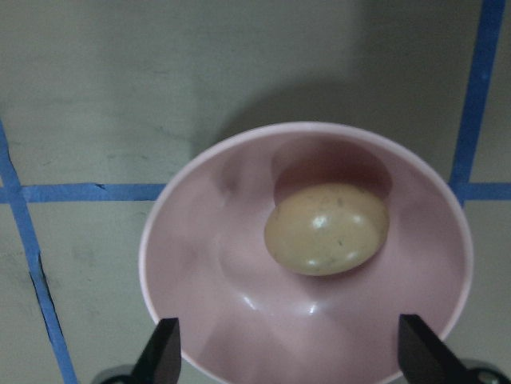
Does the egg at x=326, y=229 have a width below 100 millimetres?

yes

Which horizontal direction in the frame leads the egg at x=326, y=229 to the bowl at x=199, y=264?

left

